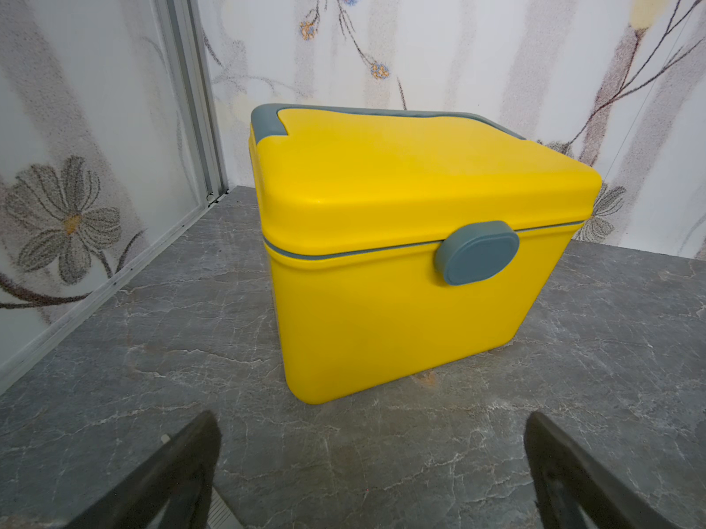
The real-world distance between the spot at (481,264) and the spot at (104,399) is approximately 24.8 cm.
The estimated depth of the spot at (104,399) from the camera is 20.5 cm.
The depth of the spot at (431,130) is 20.1 cm.
distance from the spot at (431,130) to the spot at (451,345) is roughly 14.7 cm
In this photo, of the spot at (552,162) and the spot at (481,264), the more distant one is the spot at (552,162).
